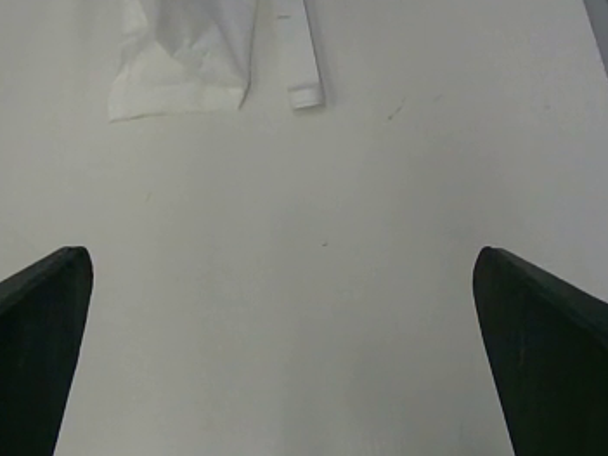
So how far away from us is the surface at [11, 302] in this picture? Roughly 11.0 cm.
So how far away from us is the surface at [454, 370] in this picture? Roughly 48.1 cm.
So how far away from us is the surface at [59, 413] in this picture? Roughly 13.2 cm.
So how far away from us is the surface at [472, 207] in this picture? Roughly 52.3 cm.
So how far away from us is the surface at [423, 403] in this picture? Roughly 47.5 cm.
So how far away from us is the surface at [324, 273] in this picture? Roughly 51.9 cm.
